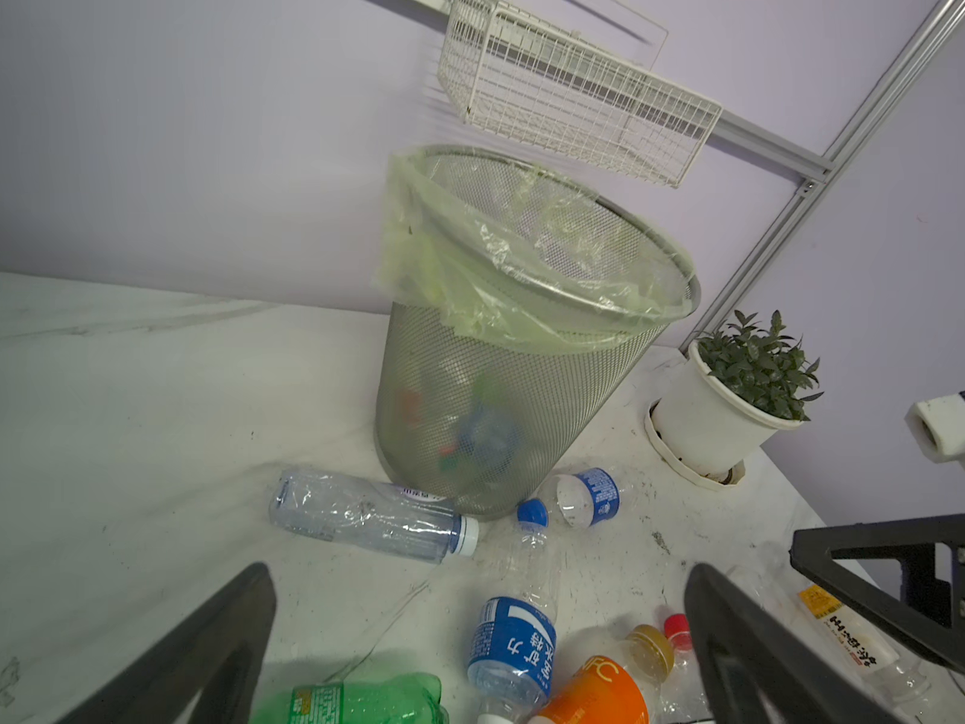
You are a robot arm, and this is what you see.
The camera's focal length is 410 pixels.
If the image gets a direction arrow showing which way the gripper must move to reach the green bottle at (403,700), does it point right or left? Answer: Left
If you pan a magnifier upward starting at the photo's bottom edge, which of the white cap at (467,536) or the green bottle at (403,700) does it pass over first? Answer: The green bottle
